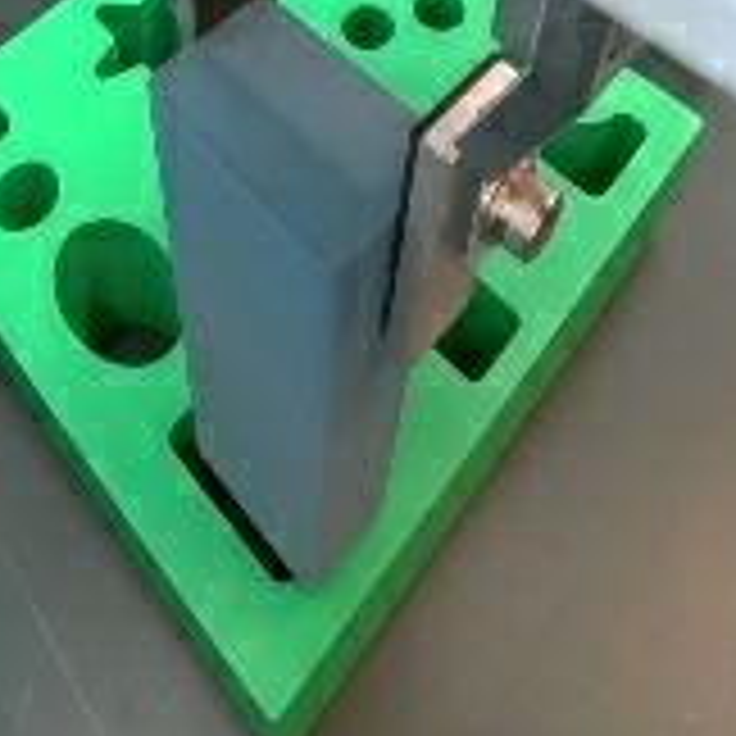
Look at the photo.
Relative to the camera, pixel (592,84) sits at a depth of 9.7 cm.
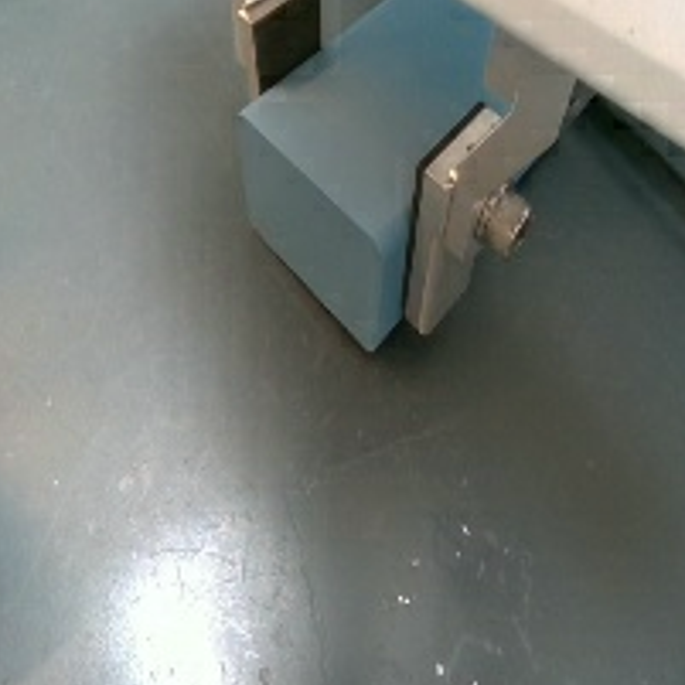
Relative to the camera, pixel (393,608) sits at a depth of 11.9 cm.
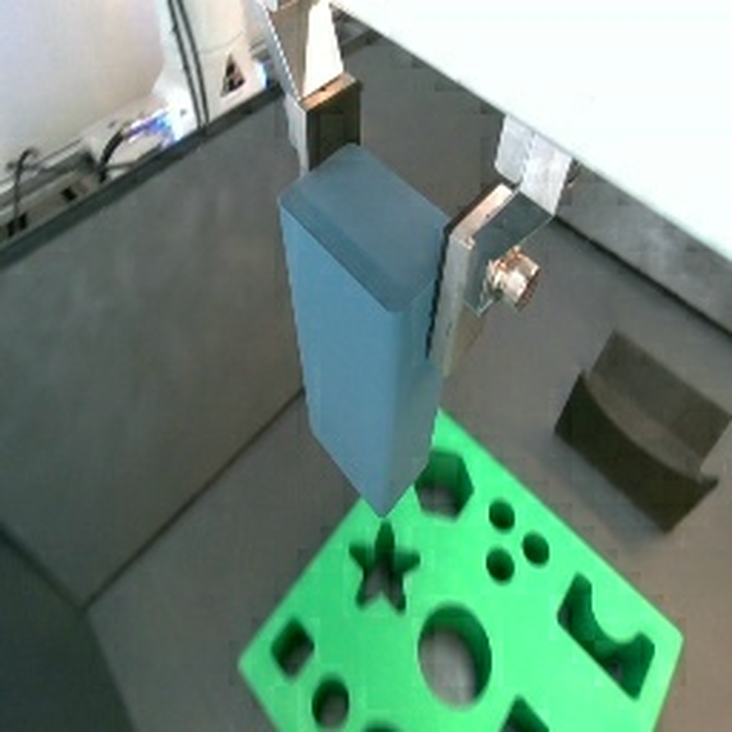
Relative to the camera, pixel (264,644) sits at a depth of 32.4 cm.
